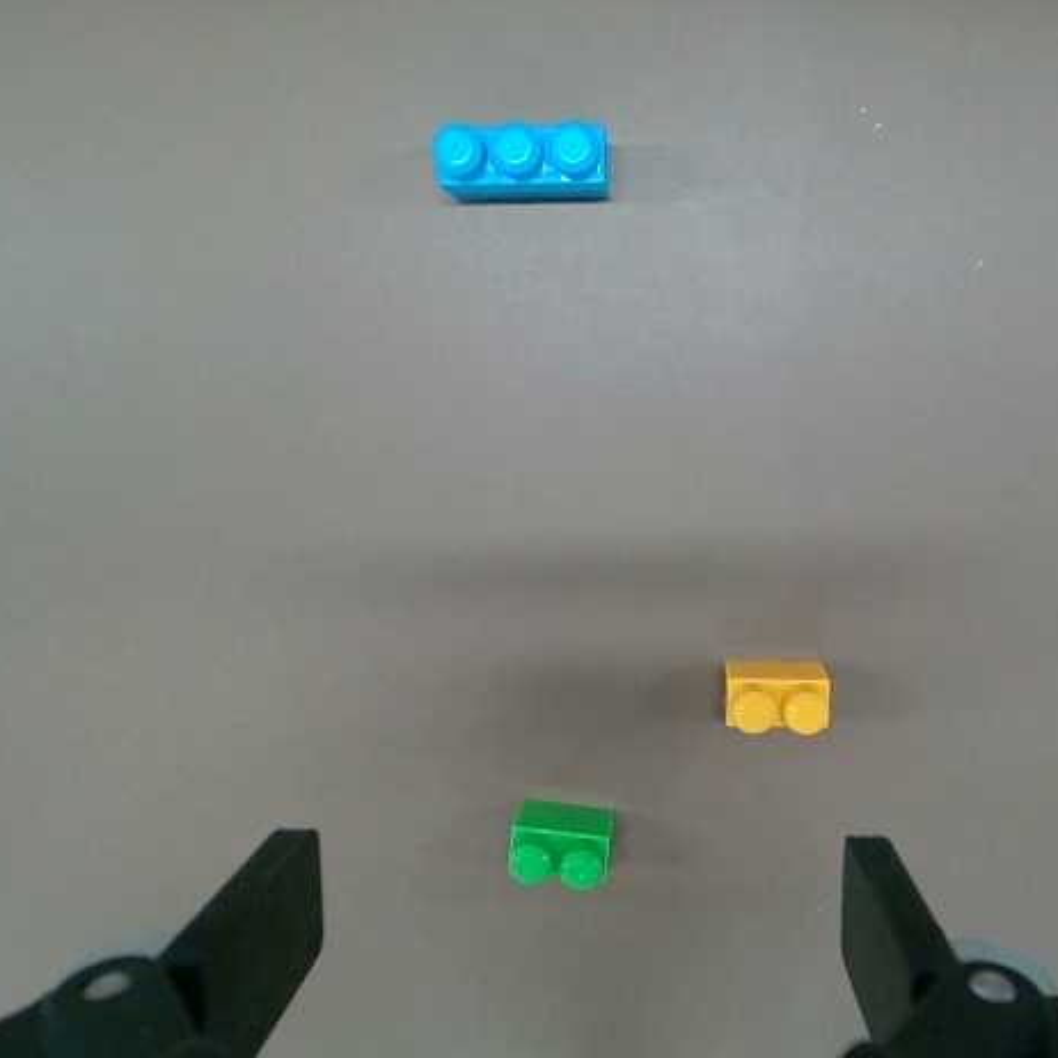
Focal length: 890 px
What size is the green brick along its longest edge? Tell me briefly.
Approximately 6.2 centimetres.
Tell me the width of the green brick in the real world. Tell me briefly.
Best guess: 4.4 centimetres.
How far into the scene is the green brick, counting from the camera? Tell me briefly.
55.7 centimetres or so.
